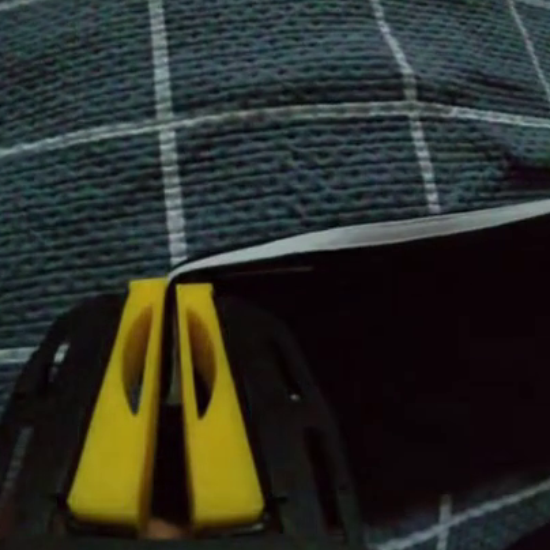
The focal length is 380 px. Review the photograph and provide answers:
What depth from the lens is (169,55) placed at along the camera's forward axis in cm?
32.7

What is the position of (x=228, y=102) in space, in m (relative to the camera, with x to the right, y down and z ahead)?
(-0.037, -0.156, 0.330)

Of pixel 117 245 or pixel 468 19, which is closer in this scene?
pixel 117 245

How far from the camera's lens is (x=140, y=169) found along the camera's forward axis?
31.4 centimetres

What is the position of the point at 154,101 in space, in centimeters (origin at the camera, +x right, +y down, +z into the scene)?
(-10.3, -16.1, 32.1)

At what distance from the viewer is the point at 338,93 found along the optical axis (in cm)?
34.5

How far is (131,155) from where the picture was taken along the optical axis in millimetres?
314

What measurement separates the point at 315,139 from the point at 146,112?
154 millimetres

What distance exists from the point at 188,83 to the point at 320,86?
0.404 ft

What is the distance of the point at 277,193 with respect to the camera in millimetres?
329

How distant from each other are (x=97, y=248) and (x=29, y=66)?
219mm

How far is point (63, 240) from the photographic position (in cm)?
29.8

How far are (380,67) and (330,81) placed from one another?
0.060 m

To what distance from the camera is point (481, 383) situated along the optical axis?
0.336 meters

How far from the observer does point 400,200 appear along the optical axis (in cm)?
34.4

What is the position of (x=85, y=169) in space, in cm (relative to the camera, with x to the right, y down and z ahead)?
(-16.5, -9.7, 30.7)

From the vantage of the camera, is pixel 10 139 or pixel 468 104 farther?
pixel 468 104

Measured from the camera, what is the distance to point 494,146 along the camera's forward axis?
372 mm

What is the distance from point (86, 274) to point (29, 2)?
33.7 centimetres

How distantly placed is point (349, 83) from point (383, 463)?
0.343 meters
